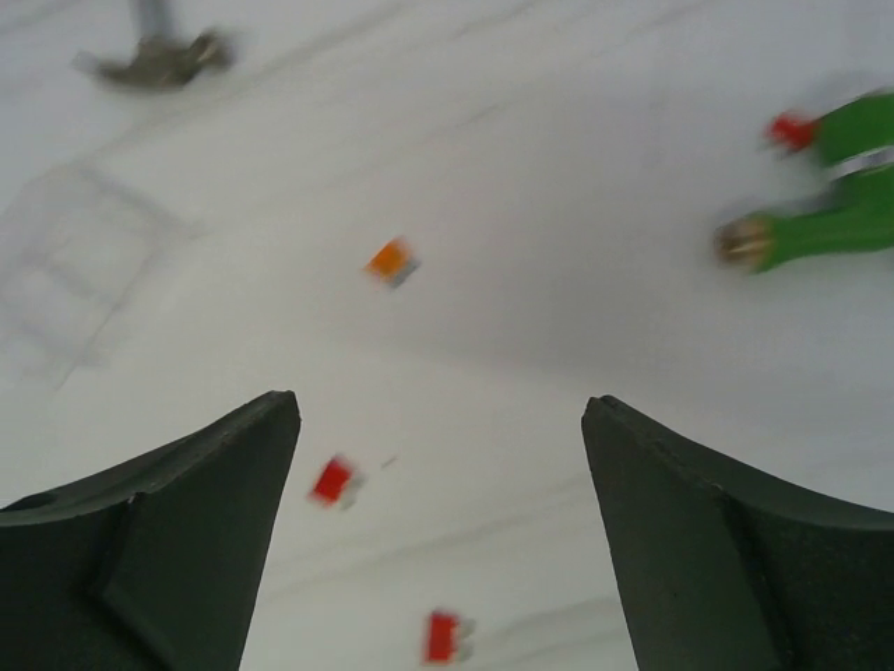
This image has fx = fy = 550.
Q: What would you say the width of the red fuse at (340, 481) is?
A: A grasp on the red fuse at (340, 481) requires a jaw opening of about 1.8 centimeters.
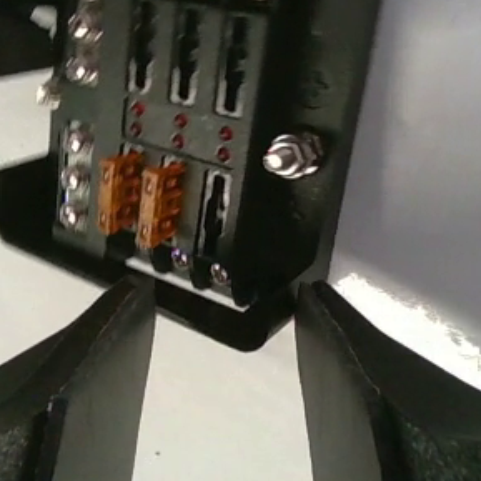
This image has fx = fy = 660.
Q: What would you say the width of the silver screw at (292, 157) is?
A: A grasp on the silver screw at (292, 157) requires a jaw opening of about 1.3 centimeters.
